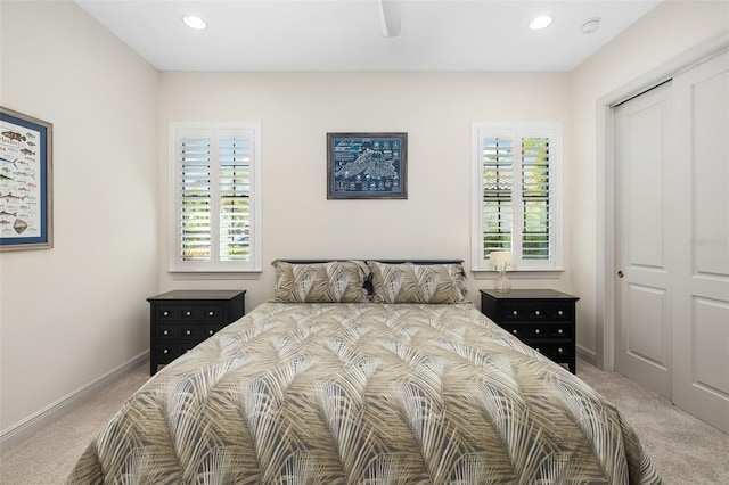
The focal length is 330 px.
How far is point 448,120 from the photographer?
3473 mm

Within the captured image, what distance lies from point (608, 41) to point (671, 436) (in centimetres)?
316

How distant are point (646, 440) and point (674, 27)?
2.81 metres

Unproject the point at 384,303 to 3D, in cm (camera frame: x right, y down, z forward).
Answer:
(18, 54, 293)

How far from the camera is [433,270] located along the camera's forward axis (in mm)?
2988

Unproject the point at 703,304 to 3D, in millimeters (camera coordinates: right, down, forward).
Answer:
(2330, 427, 2268)

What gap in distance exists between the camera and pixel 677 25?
234cm

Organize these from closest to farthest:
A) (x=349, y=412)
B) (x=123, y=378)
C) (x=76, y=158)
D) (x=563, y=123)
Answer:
(x=349, y=412)
(x=76, y=158)
(x=123, y=378)
(x=563, y=123)

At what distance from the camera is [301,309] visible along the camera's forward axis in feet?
8.86

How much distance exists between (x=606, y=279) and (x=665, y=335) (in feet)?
2.09

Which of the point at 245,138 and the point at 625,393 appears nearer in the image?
the point at 625,393

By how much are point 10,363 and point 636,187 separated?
4729 mm

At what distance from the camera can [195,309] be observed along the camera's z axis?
300 centimetres

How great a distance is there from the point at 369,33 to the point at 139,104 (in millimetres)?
2287

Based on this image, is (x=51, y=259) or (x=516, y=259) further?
(x=516, y=259)

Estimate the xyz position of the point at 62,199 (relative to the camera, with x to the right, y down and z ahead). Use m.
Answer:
(-2.18, -0.31, 2.38)

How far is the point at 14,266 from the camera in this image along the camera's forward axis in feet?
6.68

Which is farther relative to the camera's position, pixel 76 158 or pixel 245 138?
pixel 245 138

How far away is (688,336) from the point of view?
2.36 meters

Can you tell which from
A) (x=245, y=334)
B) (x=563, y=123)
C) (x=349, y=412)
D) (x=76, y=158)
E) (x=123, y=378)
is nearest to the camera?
(x=349, y=412)

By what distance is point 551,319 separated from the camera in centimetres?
304

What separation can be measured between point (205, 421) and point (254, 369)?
0.27m

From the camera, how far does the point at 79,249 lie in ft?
8.24
